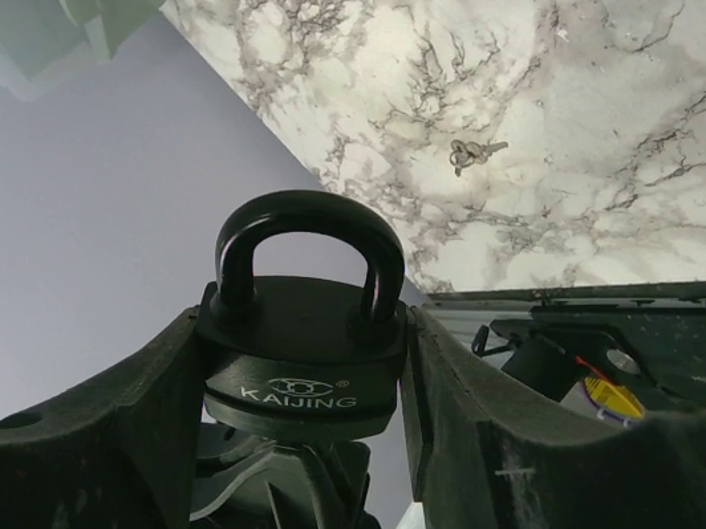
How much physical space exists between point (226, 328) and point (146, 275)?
62.8 centimetres

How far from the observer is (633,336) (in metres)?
0.429

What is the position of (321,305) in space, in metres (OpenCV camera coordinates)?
(-0.008, 0.011, 0.136)

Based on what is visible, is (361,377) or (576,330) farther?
(576,330)

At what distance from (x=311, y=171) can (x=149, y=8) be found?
0.276 meters

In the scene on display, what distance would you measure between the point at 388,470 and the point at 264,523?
0.567 metres

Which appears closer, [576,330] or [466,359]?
[466,359]

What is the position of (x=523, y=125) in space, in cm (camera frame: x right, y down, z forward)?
(11.0, -9.0, 33.8)

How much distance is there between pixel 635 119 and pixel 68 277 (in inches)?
26.31

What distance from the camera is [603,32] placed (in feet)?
0.816

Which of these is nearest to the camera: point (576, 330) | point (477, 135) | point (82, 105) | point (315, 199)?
point (315, 199)

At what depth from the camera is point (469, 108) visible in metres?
0.364

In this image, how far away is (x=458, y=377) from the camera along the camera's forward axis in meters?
0.095

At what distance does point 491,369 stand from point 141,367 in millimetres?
67

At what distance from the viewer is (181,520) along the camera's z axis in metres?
0.106

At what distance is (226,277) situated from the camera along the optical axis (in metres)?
0.119

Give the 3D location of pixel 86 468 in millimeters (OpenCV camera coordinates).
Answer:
(-35, 27, 66)

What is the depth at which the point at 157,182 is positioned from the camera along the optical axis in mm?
714

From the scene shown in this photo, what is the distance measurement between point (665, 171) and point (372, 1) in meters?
0.216

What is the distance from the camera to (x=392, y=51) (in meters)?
0.380

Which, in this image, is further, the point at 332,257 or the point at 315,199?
the point at 332,257

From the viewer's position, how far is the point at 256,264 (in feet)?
2.438

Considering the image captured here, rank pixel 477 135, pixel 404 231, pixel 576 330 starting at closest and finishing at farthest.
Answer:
pixel 477 135
pixel 576 330
pixel 404 231
